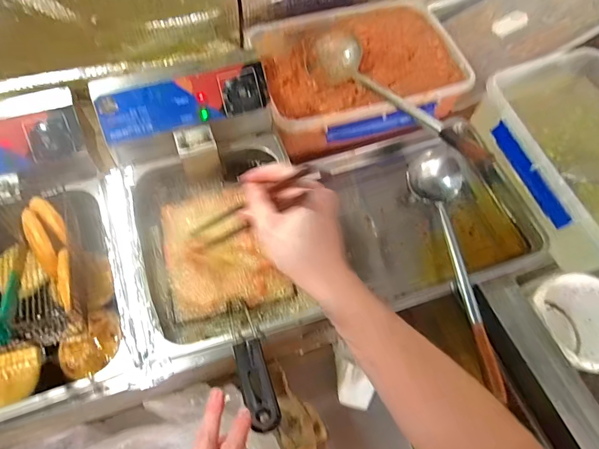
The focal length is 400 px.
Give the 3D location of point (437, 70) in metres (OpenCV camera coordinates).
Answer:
(0.275, -0.311, 0.845)

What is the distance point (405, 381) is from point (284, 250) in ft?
0.521

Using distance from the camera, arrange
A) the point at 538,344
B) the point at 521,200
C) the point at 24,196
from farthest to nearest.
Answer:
the point at 521,200
the point at 538,344
the point at 24,196

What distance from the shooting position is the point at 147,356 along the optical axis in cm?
50.9

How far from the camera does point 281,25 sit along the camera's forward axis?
2.825 feet

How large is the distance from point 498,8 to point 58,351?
1.125 meters

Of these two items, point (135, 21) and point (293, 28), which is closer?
point (135, 21)

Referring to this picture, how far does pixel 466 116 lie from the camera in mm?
937

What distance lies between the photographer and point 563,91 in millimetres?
849

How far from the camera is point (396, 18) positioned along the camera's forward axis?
33.82 inches

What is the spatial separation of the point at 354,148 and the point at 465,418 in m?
0.588

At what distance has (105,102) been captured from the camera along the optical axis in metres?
0.580

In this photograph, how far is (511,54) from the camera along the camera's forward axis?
0.920 m

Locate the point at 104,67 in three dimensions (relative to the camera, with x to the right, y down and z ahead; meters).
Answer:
(-0.417, -0.334, 0.838)

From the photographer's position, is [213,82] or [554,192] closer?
[213,82]

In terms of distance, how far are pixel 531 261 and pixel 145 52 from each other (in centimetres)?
89.1

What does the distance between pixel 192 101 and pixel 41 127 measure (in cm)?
21.9

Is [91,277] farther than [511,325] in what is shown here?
No

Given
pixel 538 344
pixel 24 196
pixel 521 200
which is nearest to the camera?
pixel 24 196

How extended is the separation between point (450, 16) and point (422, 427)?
98.0 cm

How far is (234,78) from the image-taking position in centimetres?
61.7

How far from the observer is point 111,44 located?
2.633 ft

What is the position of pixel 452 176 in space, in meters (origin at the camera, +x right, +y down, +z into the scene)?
(0.302, -0.095, 0.832)
